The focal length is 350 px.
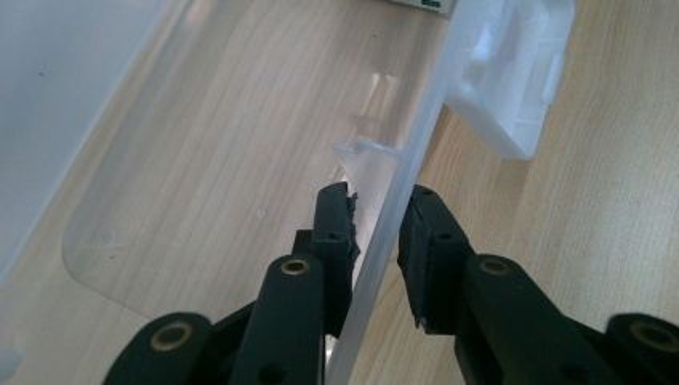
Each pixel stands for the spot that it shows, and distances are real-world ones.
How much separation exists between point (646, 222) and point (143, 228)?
254 mm

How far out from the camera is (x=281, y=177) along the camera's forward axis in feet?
0.625

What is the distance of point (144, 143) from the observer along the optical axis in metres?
0.208

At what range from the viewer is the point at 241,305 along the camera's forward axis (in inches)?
6.97

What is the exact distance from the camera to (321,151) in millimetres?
191

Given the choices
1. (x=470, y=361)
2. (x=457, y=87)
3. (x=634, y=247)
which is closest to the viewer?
(x=470, y=361)

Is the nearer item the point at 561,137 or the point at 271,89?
the point at 561,137

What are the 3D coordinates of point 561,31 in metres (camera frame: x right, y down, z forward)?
(0.078, -0.057, 0.121)

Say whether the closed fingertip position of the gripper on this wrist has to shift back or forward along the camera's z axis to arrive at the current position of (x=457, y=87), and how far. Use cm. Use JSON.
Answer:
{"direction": "back", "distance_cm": 2.6}

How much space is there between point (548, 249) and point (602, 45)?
0.111m

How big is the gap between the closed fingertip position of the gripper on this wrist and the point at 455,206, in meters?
0.076

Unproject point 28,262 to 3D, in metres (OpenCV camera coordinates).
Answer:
(-0.181, 0.040, 0.200)

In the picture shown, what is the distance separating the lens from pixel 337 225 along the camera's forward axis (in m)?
0.084

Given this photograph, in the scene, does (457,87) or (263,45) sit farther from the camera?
(263,45)

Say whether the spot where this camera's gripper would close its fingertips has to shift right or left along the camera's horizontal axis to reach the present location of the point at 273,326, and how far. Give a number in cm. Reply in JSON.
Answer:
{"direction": "left", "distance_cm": 2.0}

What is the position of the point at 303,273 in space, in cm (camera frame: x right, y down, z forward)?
(-0.7, 1.6, 7.0)

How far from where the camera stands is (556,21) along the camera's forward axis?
123mm

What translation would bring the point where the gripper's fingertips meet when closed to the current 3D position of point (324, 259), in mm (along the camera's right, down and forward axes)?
(-13, 7, -36)

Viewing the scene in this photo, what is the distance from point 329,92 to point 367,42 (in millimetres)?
38

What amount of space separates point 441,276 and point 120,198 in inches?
7.74

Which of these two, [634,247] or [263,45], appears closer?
[634,247]

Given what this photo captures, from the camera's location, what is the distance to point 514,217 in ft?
0.547

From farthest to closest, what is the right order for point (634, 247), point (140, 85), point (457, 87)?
point (140, 85)
point (634, 247)
point (457, 87)

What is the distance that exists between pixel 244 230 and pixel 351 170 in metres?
0.066

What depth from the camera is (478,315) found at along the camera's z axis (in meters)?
0.063

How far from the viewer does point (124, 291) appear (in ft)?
0.616

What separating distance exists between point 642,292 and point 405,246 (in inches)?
5.23
